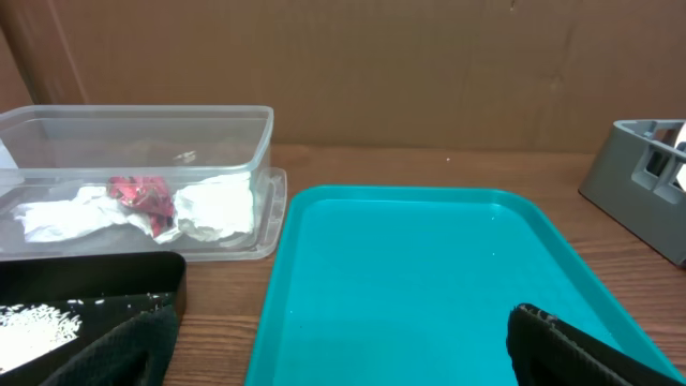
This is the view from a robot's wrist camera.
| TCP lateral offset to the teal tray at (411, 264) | Right 6.7 centimetres. |
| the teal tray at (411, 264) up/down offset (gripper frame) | Down 14.7 centimetres. |
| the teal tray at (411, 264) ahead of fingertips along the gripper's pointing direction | 21.6 centimetres. |
